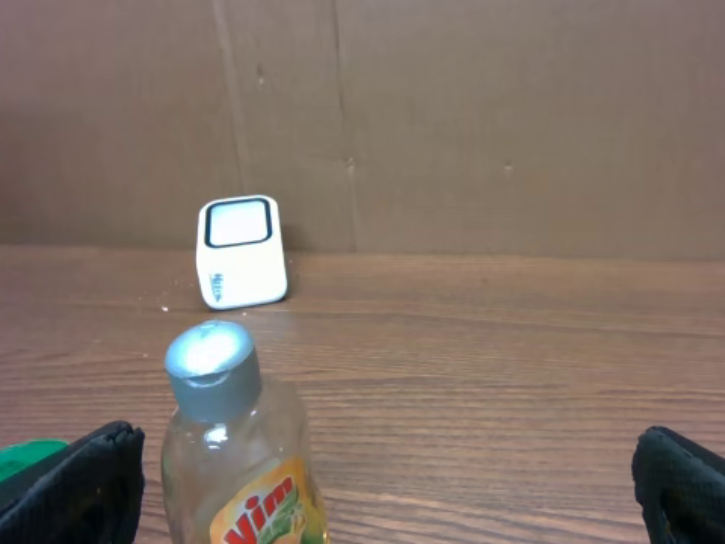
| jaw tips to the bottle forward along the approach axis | 56 mm |
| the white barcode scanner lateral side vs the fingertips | left |
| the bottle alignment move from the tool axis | 58 mm left; 78 mm down |
